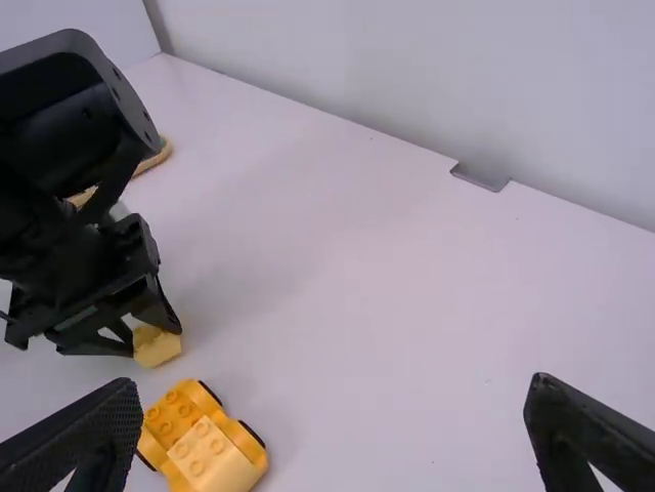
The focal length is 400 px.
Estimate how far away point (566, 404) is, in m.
0.078
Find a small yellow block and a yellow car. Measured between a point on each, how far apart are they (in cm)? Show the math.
Small yellow block: pixel (156, 345), depth ≈ 32.6 cm
Yellow car: pixel (206, 451), depth ≈ 25.1 cm
Gap in the image plane ≈ 8.0 cm
Depth gap = 32.6 − 25.1 = 7.5 cm
Total distance = √(gap in the image plane² + depth gap²) = √(8.0² + 7.5²) = 11.0 cm
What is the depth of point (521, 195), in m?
0.446
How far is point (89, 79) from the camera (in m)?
0.187
